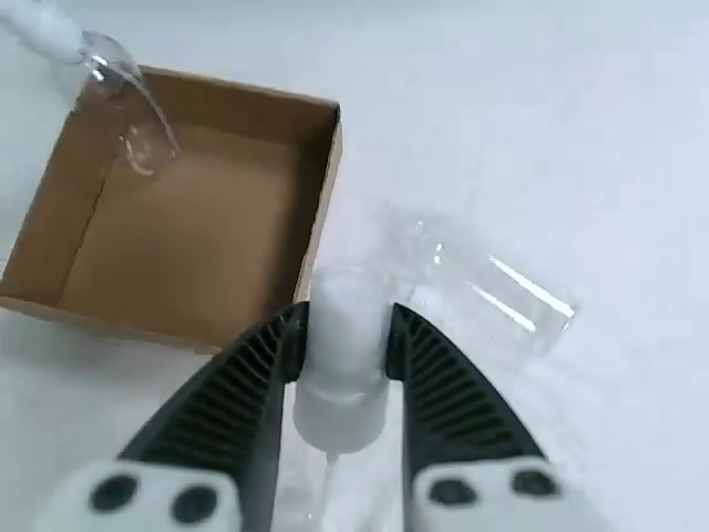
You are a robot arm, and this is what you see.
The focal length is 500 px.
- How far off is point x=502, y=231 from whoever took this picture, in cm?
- Point x=502, y=231 sits 33.5 centimeters from the camera.
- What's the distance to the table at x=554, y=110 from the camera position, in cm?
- The photo places the table at x=554, y=110 at a depth of 36.4 centimeters.
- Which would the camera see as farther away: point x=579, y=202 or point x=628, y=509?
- Seen from the camera, of point x=579, y=202 and point x=628, y=509 the further one is point x=579, y=202.
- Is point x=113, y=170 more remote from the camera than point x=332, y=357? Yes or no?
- yes
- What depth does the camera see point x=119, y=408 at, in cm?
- From the viewpoint of this photo, point x=119, y=408 is 30.3 centimeters away.
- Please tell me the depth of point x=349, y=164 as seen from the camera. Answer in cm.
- From the viewpoint of this photo, point x=349, y=164 is 35.4 centimeters away.
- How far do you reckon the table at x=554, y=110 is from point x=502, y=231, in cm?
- Between the table at x=554, y=110 and point x=502, y=231, the distance is 10.5 centimeters.
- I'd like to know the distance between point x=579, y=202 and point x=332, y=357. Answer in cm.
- From point x=579, y=202 to point x=332, y=357 it is 26.9 centimeters.
